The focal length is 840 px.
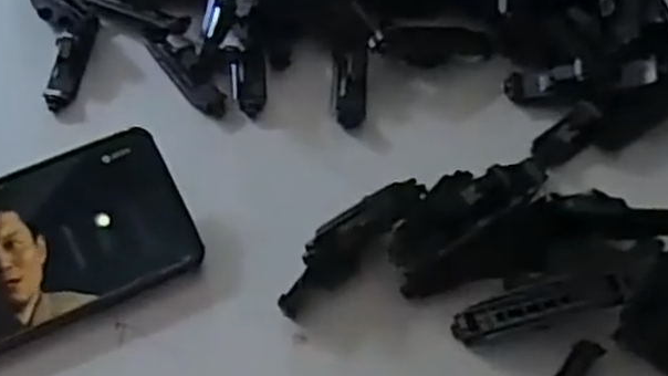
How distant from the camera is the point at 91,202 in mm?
404

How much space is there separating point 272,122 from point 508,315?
0.167 metres

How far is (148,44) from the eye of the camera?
497mm

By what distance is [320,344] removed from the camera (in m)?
0.406

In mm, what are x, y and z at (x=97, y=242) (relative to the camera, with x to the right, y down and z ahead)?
(-117, 27, 400)

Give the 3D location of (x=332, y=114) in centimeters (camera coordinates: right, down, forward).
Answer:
(-0.3, -4.2, 49.3)

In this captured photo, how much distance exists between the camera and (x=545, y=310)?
0.416 metres

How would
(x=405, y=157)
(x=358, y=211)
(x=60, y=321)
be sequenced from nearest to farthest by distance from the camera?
1. (x=60, y=321)
2. (x=358, y=211)
3. (x=405, y=157)

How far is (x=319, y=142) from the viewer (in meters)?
0.482

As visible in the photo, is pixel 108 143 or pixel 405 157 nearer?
pixel 108 143

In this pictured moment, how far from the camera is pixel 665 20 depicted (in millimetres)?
512

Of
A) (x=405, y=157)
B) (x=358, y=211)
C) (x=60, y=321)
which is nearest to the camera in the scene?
(x=60, y=321)

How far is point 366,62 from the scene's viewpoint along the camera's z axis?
0.513 m

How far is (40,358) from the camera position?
38.1 cm

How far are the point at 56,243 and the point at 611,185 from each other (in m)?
0.295

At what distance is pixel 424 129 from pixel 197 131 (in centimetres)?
12.9

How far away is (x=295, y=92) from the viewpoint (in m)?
0.499

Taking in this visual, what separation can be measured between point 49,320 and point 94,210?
0.059 meters

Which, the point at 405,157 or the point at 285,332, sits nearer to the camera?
the point at 285,332

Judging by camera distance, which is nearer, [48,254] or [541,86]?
[48,254]

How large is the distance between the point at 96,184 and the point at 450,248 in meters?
0.178

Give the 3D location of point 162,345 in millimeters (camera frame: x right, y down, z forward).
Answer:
(-84, 77, 397)

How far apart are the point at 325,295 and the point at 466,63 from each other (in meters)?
0.186
